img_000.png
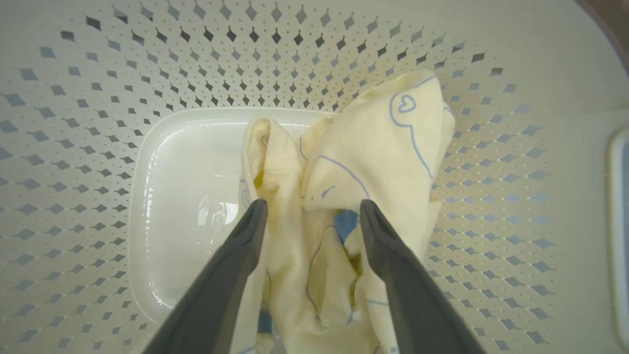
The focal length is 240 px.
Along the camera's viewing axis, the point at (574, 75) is 92 mm out.
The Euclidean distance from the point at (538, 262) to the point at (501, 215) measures 27 mm.
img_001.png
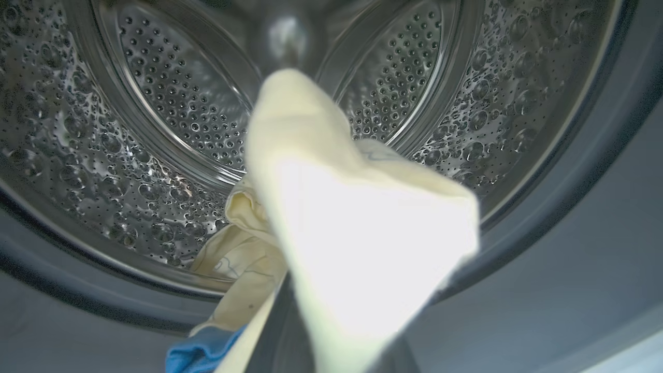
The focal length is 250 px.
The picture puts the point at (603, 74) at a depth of 118 mm.
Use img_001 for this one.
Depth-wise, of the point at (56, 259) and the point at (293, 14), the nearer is the point at (56, 259).
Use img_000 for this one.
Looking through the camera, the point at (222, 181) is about 191 mm away.
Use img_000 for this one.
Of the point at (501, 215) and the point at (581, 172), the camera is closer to the point at (581, 172).
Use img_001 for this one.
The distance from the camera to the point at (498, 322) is 131 mm.
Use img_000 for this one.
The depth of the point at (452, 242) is 156 mm.
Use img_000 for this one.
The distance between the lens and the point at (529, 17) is 90 mm.
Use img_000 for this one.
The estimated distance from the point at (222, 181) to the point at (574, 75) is 211 mm.
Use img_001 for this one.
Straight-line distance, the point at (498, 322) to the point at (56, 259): 231 mm.
